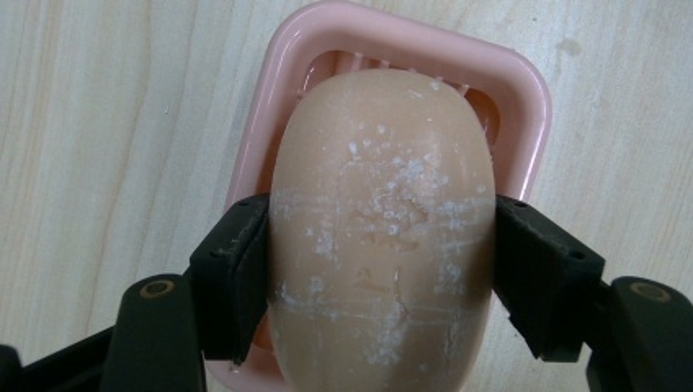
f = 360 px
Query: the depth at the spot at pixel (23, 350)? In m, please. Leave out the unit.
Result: 0.142
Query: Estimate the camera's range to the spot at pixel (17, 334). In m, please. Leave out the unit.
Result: 0.141
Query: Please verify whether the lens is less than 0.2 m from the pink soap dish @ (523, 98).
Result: Yes.
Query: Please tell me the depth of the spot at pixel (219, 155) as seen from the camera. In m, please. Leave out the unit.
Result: 0.133
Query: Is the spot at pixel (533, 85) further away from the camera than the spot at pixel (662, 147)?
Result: No.
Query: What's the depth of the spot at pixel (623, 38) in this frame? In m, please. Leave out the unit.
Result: 0.128
